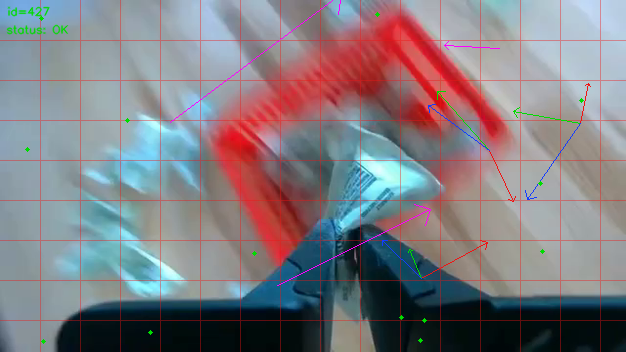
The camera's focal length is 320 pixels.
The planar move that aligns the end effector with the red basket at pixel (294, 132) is 28mm left and 5mm up.
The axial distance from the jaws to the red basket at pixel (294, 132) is 133mm.
